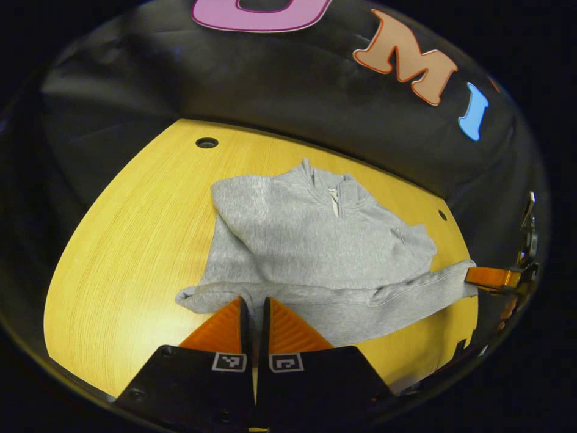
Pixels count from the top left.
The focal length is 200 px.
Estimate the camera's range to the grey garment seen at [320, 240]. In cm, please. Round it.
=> 26 cm
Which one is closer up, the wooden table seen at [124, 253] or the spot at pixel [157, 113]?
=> The wooden table seen at [124, 253]
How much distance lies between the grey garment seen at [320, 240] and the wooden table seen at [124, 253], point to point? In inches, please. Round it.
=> 11 in
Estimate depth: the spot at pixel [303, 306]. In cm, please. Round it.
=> 18 cm
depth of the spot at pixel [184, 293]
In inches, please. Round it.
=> 7 in
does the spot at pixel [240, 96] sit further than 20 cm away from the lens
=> Yes
